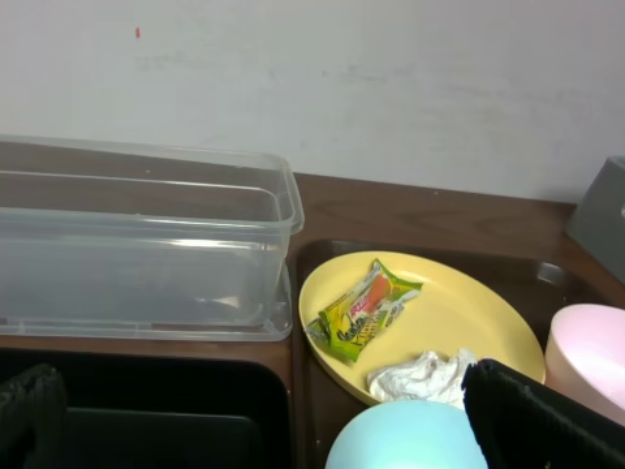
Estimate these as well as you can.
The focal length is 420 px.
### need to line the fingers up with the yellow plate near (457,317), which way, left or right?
Right.

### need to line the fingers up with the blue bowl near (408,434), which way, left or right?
Right.

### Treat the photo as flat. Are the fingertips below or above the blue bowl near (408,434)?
Above.

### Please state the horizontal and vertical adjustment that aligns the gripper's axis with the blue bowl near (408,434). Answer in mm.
84 millimeters to the right, 137 millimeters down.

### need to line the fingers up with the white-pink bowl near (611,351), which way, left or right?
Right.

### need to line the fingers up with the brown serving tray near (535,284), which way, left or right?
Right.

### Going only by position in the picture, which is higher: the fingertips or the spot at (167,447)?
The fingertips.

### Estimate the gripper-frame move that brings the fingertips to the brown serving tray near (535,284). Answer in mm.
276 millimeters to the right, 159 millimeters down, 289 millimeters forward.

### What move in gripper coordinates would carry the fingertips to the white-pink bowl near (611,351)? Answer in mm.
267 millimeters to the right, 148 millimeters down, 178 millimeters forward.

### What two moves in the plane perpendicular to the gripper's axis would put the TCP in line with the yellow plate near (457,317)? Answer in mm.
170 millimeters to the right, 153 millimeters down.

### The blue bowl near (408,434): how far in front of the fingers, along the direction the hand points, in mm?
96 millimeters.

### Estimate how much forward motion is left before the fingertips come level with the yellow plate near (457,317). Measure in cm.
22.8 centimeters.

